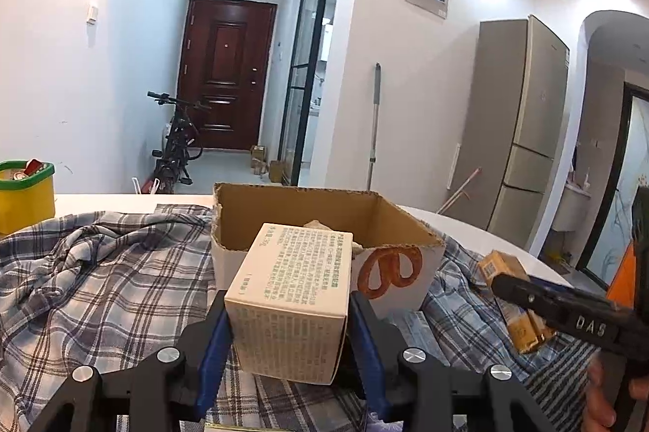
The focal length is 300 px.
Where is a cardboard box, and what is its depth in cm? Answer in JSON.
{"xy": [287, 296], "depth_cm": 10.1}
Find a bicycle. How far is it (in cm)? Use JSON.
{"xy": [170, 170], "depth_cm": 189.7}
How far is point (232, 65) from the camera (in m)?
3.631
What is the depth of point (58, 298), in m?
0.220
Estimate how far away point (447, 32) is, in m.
1.431
